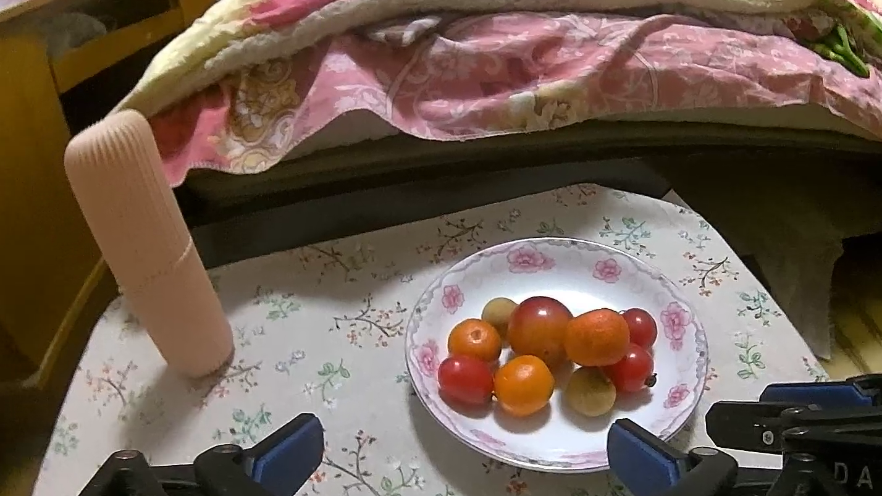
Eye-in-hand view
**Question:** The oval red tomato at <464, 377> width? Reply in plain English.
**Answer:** Roughly 1.2 inches.

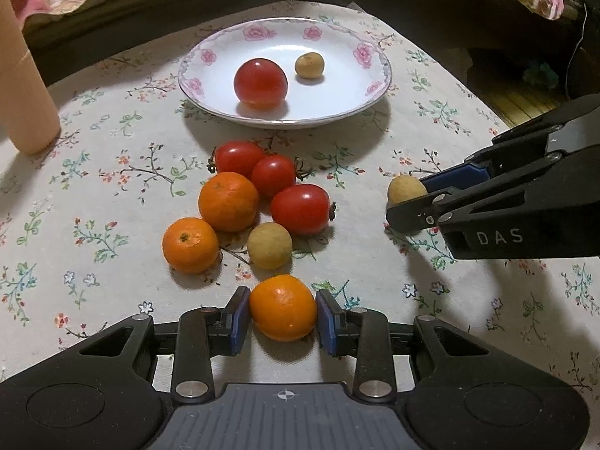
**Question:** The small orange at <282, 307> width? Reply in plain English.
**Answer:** Roughly 1.2 inches.

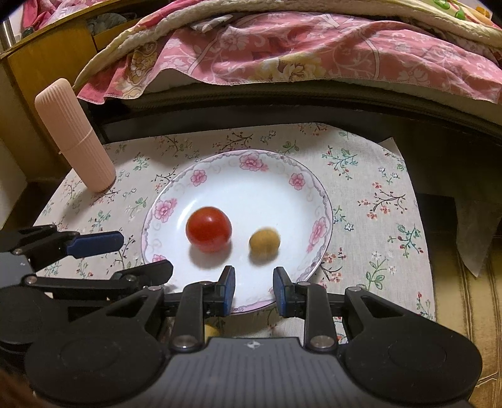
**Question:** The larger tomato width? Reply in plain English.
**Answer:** Roughly 1.6 inches.

